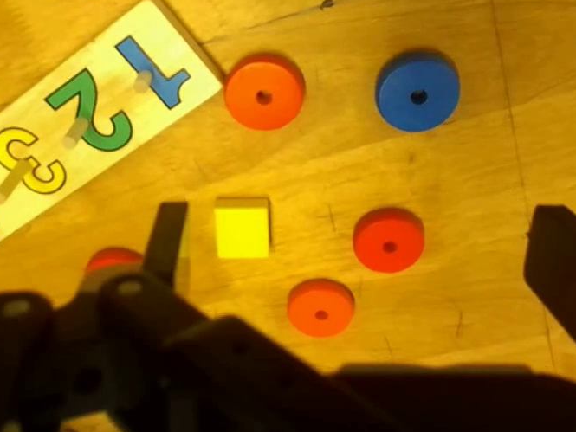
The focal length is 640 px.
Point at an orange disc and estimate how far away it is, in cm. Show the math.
Location: (320, 308)
Edge pixels: (287, 308), (354, 308)
Span in the image = 354 - 287 = 67 px
True span ≈ 3.8 cm
Distance from the camera = focal length * true span / span in the image = 640 * 3.8 / 67 = 36.3 cm
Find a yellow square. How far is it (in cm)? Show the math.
Location: (242, 229)
Edge pixels: (242, 197), (242, 259)
Span in the image = 259 - 197 = 62 px
True span ≈ 3.5 cm
Distance from the camera = focal length * true span / span in the image = 640 * 3.5 / 62 = 36.1 cm
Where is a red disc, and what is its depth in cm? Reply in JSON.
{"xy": [389, 240], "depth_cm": 33.1}
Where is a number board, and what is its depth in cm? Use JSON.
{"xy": [40, 139], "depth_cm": 31.3}
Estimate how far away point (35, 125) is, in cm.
30.9
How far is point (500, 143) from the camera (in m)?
0.310
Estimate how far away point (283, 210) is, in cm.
33.9
